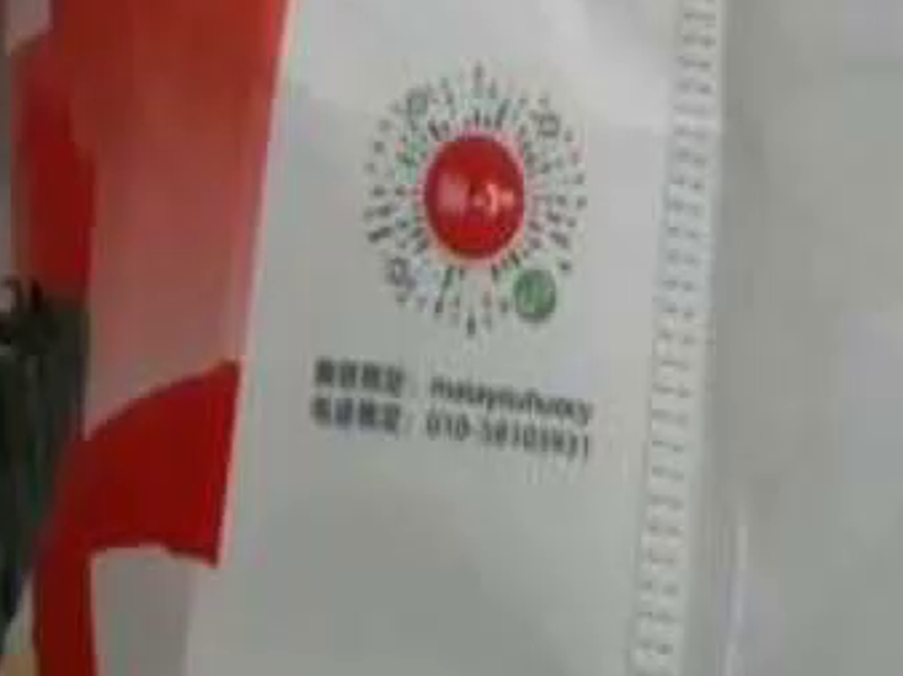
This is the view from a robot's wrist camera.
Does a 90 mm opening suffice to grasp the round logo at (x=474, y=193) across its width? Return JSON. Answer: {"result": true}
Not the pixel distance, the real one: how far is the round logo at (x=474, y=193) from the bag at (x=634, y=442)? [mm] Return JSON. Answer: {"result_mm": 52}
